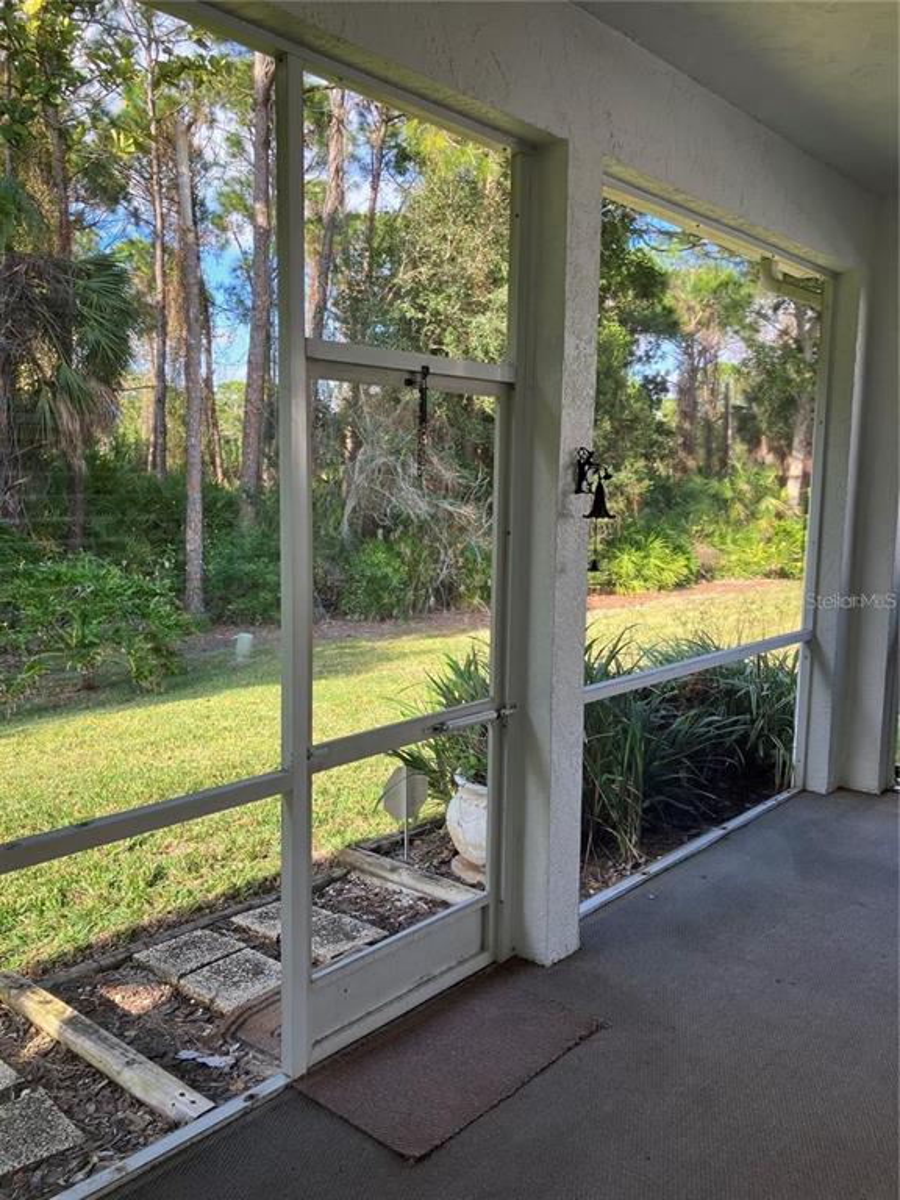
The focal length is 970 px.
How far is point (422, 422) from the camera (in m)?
2.795
